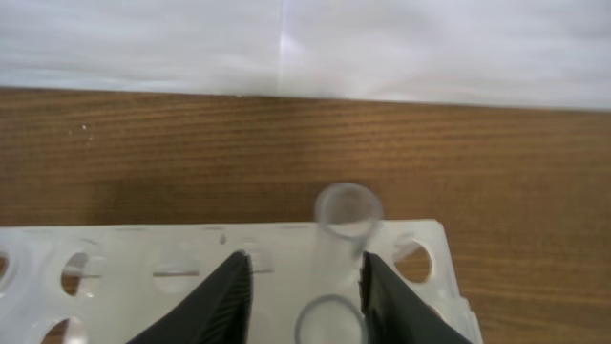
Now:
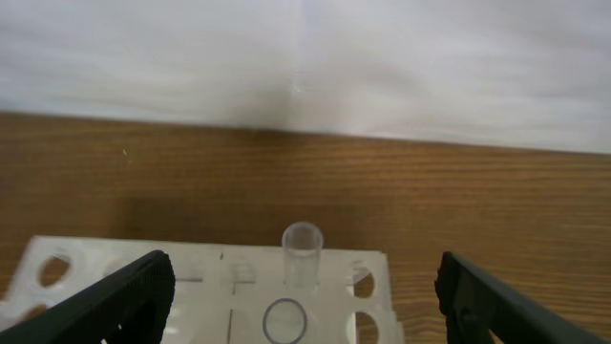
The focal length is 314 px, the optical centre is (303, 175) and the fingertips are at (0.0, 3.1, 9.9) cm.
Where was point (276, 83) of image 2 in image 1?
[262, 33]
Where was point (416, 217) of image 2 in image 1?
[436, 191]
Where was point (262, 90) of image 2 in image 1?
[245, 43]
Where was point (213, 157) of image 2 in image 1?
[191, 128]
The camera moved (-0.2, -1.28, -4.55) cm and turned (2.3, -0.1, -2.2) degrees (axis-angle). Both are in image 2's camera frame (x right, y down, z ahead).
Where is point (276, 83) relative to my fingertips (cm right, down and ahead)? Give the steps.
In image 1: (262, 33)
Lens distortion: small
Without the rotation = (262, 33) rotated by (-2.3, 0.1, 2.2) degrees = (268, 47)
Shift in y = 47 - 83 = -36 px
Pixels from centre = 47 - 175 = -128 px
Depth = (focal length * move down - pixels from centre * move ahead) / shift = (314 * (-1.28) - (-128) * (-4.55)) / (-36) = (-401.92 - 582.4) / (-36) = -984.32 / (-36) = 27.3 cm
Right of the camera = (x - centre x) * depth / focal length = (276 - 303) * 27.3 / 314 = -2.3 cm
Down from the camera = (y - centre y) * depth / focal length = (83 - 175) * 27.3 / 314 = -8.0 cm
Offset = (right, down, depth) - fingertips = (-2.3, -8.0, 27.3) - (0.0, 3.1, 9.9) = (-2.3, -11.1, 17.4) cm
If I closed now, would that point be between the fingertips? no
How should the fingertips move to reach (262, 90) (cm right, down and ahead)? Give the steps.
In image 1: (245, 43)
Lens distortion: small
Without the rotation = (245, 43) rotated by (-2.3, 0.1, 2.2) degrees = (251, 56)
Shift in y = 56 - 90 = -34 px
Pixels from centre = 56 - 175 = -119 px
Depth = (focal length * move down - pixels from centre * move ahead) / shift = (314 * (-1.28) - (-119) * (-4.55)) / (-34) = (-401.92 - 541.45) / (-34) = -943.37 / (-34) = 27.7 cm
Right of the camera = (x - centre x) * depth / focal length = (262 - 303) * 27.7 / 314 = -3.6 cm
Down from the camera = (y - centre y) * depth / focal length = (90 - 175) * 27.7 / 314 = -7.5 cm
Offset = (right, down, depth) - fingertips = (-3.6, -7.5, 27.7) - (0.0, 3.1, 9.9) = (-3.6, -10.6, 17.8) cm
If I closed now, would that point be between the fingertips? no
